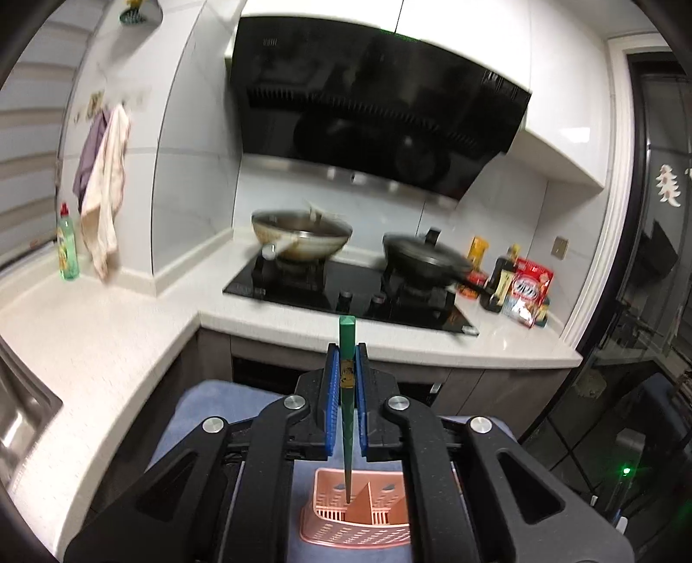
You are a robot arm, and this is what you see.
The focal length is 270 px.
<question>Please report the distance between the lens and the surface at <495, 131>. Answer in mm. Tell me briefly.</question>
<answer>The estimated depth of the surface at <495, 131> from the camera is 624 mm.</answer>
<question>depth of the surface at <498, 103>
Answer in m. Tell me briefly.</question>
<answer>The surface at <498, 103> is at a depth of 0.559 m.</answer>
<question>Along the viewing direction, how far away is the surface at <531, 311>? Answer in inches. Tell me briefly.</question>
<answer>Relative to the camera, the surface at <531, 311> sits at a depth of 34.6 in.</answer>
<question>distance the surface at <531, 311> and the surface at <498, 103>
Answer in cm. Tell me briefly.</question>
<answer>Between the surface at <531, 311> and the surface at <498, 103>, the distance is 77.8 cm.</answer>
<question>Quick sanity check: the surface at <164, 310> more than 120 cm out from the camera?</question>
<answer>No.</answer>
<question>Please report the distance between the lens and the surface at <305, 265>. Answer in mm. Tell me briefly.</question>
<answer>Looking through the camera, the surface at <305, 265> is about 846 mm away.</answer>
